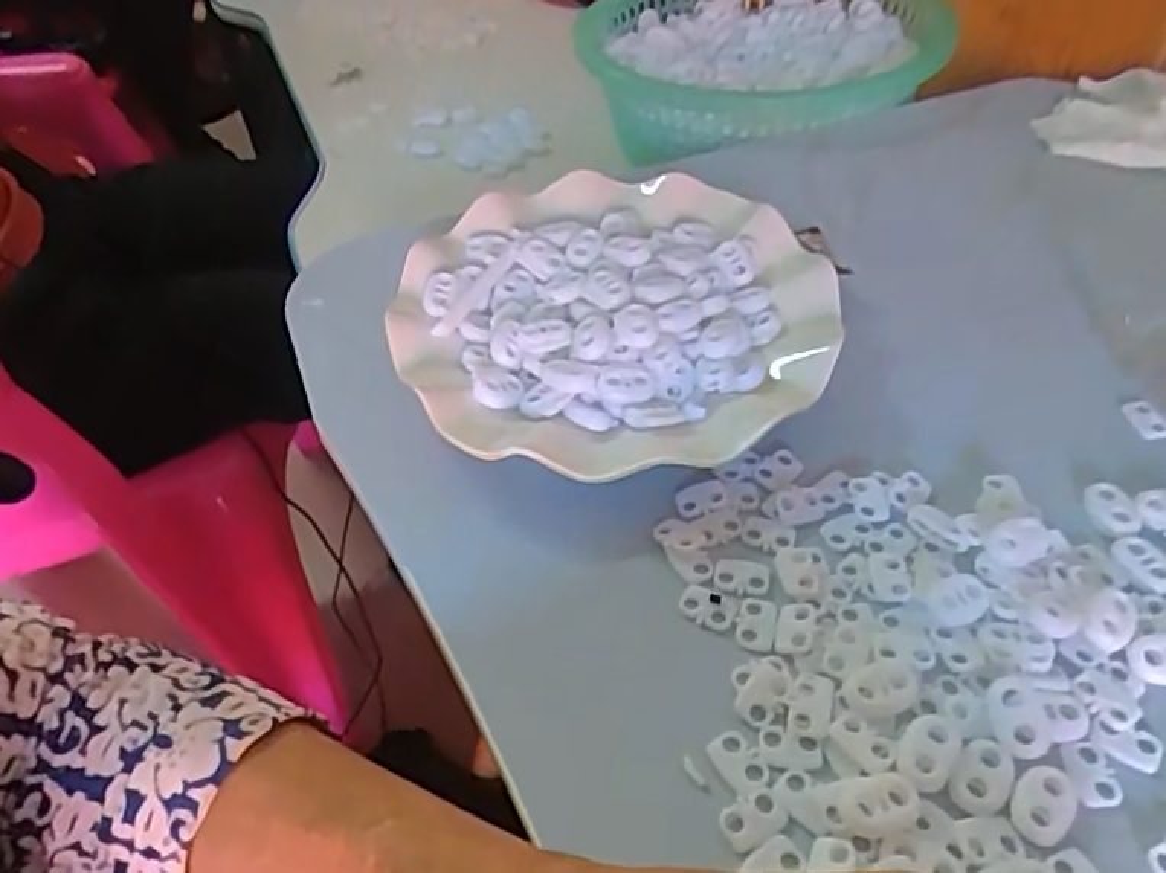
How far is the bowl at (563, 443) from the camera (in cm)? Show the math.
Opposite edges: (385, 329), (844, 329)
True size: about 19.5 cm
Apparent size = 844 - 385 = 459 px
Focal length: about 860 px
Depth = focal length * true size / apparent size = 860 * 19.5 / 459 = 36.5 cm
